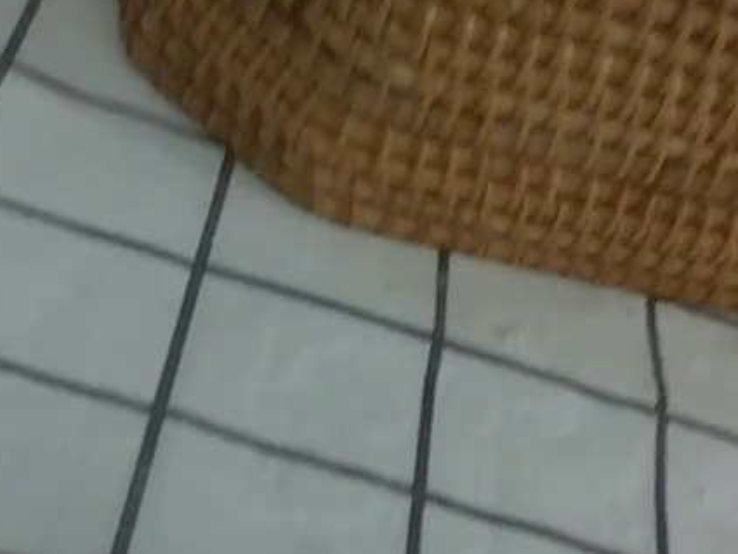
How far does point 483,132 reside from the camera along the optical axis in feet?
0.97

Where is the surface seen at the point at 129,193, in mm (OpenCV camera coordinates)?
(-46, -16, 300)

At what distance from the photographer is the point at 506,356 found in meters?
0.30

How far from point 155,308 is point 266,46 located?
0.06m

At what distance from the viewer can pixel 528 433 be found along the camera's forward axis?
0.952 ft

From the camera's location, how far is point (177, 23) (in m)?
0.31

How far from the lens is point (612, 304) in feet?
1.07

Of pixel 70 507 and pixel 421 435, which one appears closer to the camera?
pixel 70 507

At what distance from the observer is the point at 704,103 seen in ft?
0.97

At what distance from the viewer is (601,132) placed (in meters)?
0.30

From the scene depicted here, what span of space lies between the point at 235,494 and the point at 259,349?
35 mm

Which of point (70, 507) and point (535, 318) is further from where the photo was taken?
point (535, 318)

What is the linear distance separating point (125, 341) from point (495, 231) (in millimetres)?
83

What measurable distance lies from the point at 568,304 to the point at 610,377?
0.02 metres

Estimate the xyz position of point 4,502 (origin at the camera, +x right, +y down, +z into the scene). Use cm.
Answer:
(-5.6, 3.5, 23.8)

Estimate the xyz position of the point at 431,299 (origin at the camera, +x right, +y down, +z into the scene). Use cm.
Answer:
(1.2, 0.4, 30.9)

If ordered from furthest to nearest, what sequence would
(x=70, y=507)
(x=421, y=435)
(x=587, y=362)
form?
(x=587, y=362)
(x=421, y=435)
(x=70, y=507)

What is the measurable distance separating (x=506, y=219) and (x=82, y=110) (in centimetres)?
8.7

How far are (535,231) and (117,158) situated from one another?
0.08 m

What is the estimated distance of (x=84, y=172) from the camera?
0.984 feet

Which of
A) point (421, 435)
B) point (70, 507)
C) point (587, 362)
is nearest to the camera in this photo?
point (70, 507)

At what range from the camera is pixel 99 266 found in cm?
28.4

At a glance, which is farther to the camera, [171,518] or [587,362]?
[587,362]
